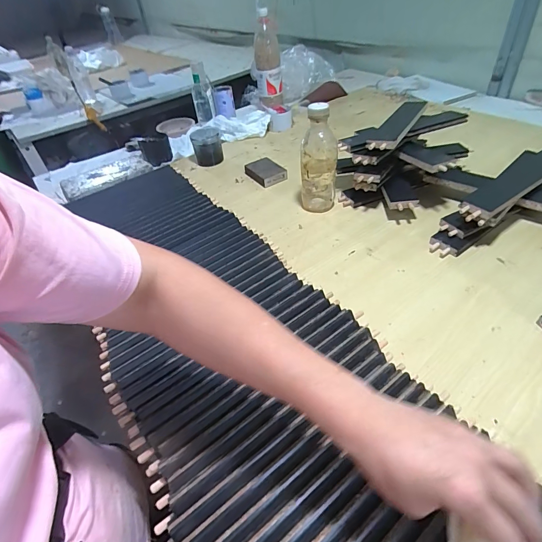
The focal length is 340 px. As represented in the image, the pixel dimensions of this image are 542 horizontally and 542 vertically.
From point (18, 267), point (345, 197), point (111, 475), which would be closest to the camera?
point (18, 267)

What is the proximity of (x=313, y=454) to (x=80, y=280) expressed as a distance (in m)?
0.27

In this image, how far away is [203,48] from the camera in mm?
2281

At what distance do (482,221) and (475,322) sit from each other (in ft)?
0.63

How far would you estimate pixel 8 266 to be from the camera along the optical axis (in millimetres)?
205

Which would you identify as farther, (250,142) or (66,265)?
(250,142)

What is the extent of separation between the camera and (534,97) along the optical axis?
1101 mm

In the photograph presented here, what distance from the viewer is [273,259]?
0.57 meters

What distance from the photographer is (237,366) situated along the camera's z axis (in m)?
0.29

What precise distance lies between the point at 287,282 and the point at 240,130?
0.70 m

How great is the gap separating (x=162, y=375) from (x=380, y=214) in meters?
0.54

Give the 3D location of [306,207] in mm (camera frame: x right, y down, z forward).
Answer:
(79, -140, 761)

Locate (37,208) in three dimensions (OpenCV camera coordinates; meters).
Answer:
(-0.154, -0.041, 0.227)

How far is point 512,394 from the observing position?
421mm

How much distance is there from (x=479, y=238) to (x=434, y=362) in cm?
30.5

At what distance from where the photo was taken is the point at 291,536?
30.4cm

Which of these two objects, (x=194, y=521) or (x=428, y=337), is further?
(x=428, y=337)

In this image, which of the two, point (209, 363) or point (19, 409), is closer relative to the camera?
point (19, 409)

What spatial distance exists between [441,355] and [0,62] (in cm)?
276.9

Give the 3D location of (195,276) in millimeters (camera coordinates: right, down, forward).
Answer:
(-68, 5, 311)

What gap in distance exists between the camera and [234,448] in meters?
0.36

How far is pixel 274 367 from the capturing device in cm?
27.6

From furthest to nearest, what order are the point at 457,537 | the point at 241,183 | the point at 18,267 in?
1. the point at 241,183
2. the point at 457,537
3. the point at 18,267
